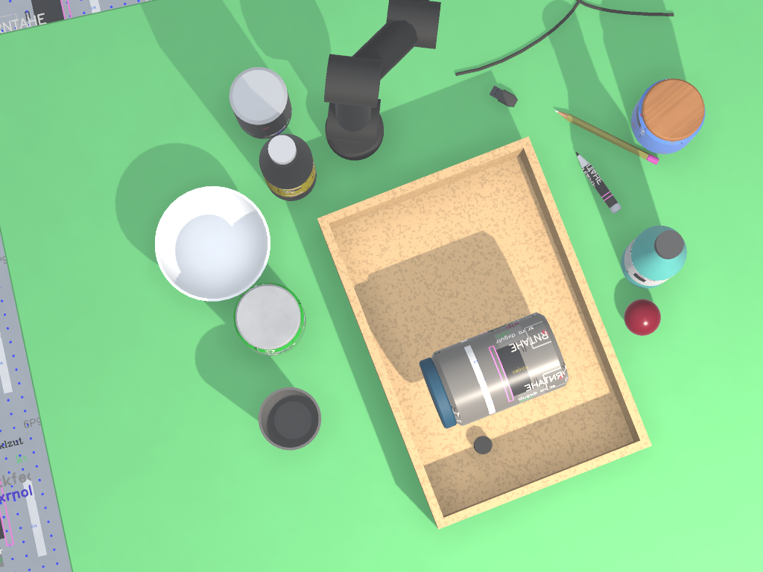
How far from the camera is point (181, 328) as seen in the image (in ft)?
8.908

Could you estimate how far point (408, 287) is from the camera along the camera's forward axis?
2715 millimetres

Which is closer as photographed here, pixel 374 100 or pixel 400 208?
pixel 374 100

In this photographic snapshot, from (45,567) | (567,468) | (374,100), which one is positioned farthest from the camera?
(45,567)

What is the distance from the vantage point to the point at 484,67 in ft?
8.970

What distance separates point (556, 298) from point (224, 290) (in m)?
0.388

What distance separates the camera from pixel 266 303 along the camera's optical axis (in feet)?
8.591

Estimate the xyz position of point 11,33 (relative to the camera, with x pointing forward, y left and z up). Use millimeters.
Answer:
(2744, 438, 300)

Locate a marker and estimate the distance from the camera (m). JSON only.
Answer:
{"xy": [599, 185], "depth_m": 2.714}

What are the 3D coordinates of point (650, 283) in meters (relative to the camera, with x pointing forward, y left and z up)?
(2.642, -0.307, 0.003)

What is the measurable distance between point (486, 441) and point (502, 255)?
220 millimetres

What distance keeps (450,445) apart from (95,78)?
603mm

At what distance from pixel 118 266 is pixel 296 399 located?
26.3 centimetres

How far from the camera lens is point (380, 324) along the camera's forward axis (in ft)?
8.896

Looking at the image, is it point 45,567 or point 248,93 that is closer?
point 248,93

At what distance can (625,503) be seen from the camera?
2.697 metres

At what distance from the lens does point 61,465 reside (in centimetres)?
270.3

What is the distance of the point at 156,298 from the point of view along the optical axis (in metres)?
2.718
